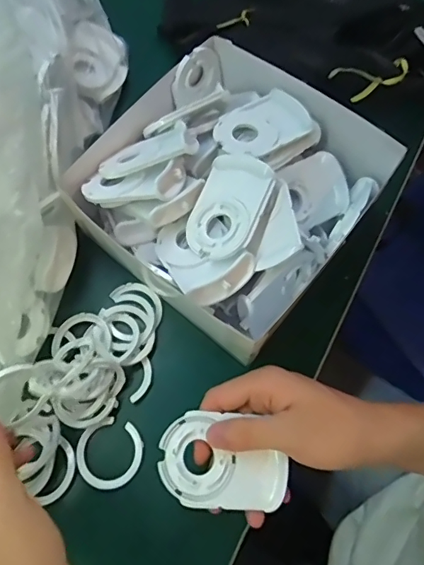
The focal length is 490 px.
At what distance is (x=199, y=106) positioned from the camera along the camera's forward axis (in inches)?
15.74

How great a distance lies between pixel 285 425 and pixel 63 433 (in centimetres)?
18.2

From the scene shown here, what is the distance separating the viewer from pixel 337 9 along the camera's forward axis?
52.1 centimetres

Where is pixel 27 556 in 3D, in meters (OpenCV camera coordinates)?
(-0.101, 0.148, 0.282)

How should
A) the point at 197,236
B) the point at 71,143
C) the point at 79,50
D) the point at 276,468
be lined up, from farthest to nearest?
the point at 79,50, the point at 71,143, the point at 197,236, the point at 276,468

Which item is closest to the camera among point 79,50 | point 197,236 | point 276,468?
point 276,468

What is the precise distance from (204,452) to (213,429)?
2.0 cm

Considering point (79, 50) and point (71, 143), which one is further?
point (79, 50)

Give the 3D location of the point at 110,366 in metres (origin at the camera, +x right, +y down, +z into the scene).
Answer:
(-0.082, 0.066, 0.400)

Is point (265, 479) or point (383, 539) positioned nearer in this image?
point (265, 479)

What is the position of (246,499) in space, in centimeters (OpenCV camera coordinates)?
(2.2, 14.0, 33.7)

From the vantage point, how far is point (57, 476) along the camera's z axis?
1.296 ft

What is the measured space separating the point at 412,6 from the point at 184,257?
1.170ft

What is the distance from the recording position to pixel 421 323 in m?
0.94

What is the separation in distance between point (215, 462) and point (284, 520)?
30.8cm

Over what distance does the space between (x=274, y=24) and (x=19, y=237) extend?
0.37 m

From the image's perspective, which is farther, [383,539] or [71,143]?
[383,539]

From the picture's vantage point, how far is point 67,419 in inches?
15.51

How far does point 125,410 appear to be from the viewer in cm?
40.7

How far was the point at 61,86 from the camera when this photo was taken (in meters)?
0.41

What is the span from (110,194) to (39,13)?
20.6cm

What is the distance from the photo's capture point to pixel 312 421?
1.077ft

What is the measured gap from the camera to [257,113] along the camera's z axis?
0.41 metres
